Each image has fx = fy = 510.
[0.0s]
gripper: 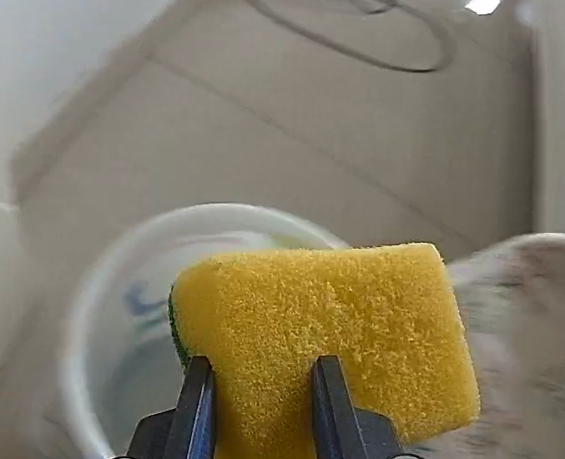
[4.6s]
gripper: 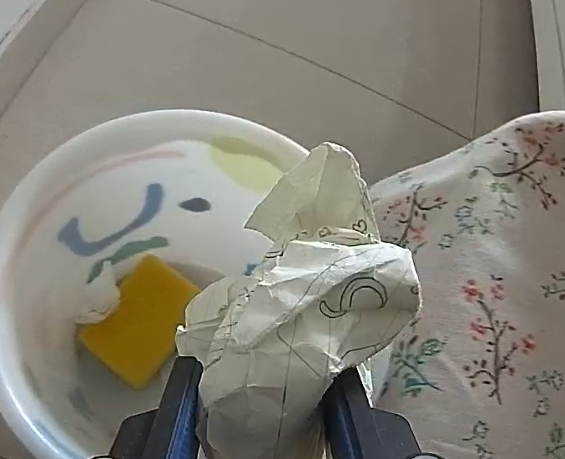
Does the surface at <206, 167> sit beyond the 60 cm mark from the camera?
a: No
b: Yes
a: No

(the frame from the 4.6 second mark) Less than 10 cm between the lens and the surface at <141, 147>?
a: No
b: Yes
a: No

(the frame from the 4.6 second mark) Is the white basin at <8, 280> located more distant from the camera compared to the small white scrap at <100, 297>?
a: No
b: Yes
a: No

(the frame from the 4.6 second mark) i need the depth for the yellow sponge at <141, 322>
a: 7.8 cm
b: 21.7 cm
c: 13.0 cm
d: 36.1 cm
d: 36.1 cm

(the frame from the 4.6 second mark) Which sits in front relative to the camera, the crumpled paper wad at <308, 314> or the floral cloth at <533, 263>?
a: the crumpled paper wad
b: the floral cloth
a: the crumpled paper wad

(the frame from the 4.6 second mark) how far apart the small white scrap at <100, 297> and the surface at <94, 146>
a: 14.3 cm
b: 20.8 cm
a: 14.3 cm

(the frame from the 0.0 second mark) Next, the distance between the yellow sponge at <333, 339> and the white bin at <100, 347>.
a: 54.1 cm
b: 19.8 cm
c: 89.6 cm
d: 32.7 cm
b: 19.8 cm

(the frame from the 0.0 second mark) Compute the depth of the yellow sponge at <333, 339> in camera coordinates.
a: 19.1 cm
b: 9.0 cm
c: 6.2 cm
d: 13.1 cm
d: 13.1 cm

